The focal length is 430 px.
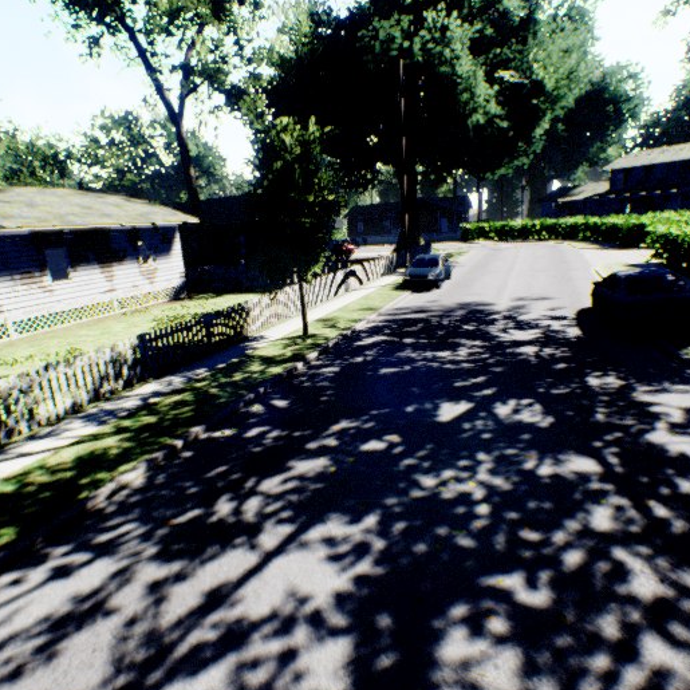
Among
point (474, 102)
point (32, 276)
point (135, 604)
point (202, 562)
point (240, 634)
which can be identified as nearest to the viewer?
point (240, 634)

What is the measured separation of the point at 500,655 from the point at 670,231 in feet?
88.2

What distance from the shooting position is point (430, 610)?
4.40 m

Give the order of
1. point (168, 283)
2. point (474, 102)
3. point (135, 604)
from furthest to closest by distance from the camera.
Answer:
point (474, 102), point (168, 283), point (135, 604)

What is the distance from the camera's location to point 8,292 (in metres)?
17.0

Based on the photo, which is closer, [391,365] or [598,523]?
[598,523]

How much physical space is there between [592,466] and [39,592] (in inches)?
287

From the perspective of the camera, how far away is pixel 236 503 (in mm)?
6206

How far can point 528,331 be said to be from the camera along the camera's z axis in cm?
1368

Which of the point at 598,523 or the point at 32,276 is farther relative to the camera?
the point at 32,276

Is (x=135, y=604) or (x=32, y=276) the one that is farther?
(x=32, y=276)

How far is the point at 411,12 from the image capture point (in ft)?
110

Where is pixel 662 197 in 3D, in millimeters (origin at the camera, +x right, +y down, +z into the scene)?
(39343, -18415, 53483)

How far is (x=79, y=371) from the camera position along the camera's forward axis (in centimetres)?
962

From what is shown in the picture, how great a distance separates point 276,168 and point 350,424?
8.13 metres

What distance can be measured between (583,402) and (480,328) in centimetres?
602

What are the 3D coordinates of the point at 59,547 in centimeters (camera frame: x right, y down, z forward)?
(-367, 258, 555)

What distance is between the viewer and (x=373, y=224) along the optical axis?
75.7 m

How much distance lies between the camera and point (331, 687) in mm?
3753

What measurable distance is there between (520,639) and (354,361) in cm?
835

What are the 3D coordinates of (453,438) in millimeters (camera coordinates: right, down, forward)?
(1858, 1591, 7557)

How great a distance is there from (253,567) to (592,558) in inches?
148

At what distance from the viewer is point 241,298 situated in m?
24.2
